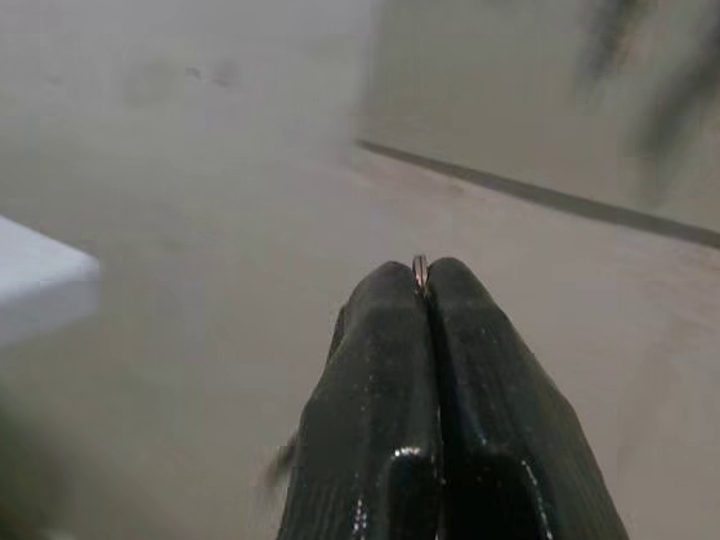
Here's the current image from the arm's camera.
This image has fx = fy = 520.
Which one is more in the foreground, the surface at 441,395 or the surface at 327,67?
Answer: the surface at 441,395
